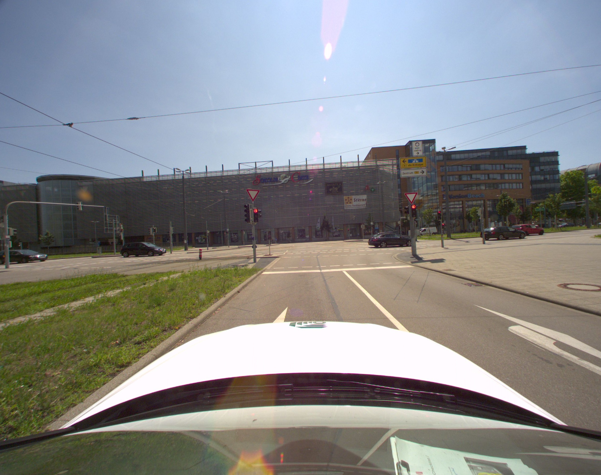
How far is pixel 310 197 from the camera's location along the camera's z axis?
6914 centimetres

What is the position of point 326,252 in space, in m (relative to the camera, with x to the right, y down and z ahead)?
(1.89, 1.36, 19.33)

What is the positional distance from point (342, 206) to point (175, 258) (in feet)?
178

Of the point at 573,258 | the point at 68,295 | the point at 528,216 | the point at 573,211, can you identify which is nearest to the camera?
the point at 68,295

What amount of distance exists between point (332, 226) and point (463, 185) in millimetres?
47324

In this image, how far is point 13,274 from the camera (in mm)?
13273

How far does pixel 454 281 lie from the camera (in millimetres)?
6806

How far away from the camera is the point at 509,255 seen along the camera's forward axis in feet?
35.0

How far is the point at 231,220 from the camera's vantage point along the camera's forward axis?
231 ft

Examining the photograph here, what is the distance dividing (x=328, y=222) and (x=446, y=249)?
45.0 meters

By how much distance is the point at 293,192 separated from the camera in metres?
69.4

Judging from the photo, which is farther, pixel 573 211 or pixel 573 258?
pixel 573 211

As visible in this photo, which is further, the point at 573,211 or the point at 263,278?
the point at 573,211

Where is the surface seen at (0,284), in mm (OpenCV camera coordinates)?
(-13891, 2167, 10275)

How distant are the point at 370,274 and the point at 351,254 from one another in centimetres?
855

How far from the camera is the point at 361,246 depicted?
25008 mm

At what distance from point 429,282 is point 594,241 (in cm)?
1707

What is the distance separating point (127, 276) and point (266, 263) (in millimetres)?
6452

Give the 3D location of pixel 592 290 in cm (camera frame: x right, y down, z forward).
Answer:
(632, 117, 493)

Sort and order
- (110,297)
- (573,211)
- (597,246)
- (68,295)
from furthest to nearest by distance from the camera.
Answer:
(573,211) → (597,246) → (68,295) → (110,297)

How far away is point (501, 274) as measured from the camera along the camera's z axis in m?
7.10

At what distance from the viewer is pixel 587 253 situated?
964 centimetres

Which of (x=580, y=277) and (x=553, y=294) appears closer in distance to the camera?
(x=553, y=294)
